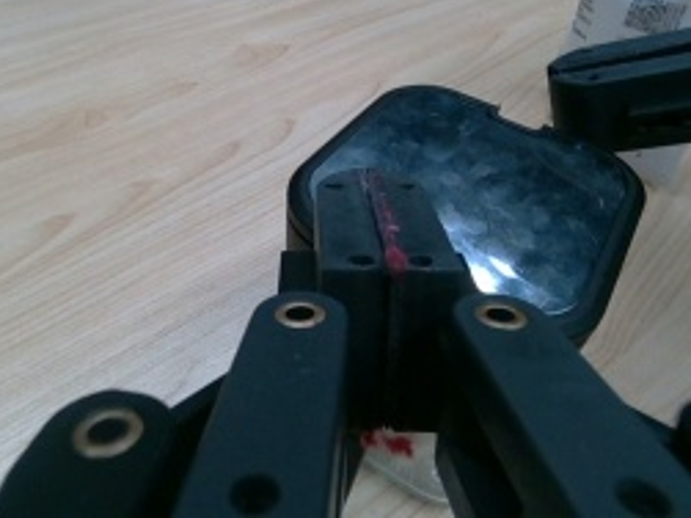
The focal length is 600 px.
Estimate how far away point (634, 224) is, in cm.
14.0
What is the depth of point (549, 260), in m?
0.13
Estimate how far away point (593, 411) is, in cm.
5.5
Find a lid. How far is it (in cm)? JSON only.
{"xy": [507, 188], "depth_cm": 14.2}
